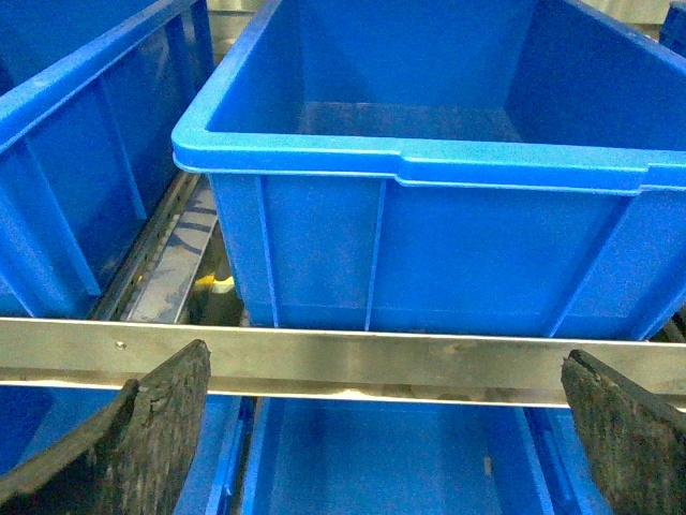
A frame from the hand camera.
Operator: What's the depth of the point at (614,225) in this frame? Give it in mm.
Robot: The camera is 226 mm from the point at (614,225).
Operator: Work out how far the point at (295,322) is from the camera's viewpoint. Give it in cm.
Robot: Roughly 31.0 cm from the viewpoint.
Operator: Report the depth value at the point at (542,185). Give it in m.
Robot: About 0.200 m.
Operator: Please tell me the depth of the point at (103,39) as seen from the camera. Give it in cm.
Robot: That's 33.8 cm.
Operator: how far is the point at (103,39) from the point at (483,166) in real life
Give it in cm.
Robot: The distance is about 32.3 cm.
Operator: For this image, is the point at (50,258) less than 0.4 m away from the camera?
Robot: Yes.
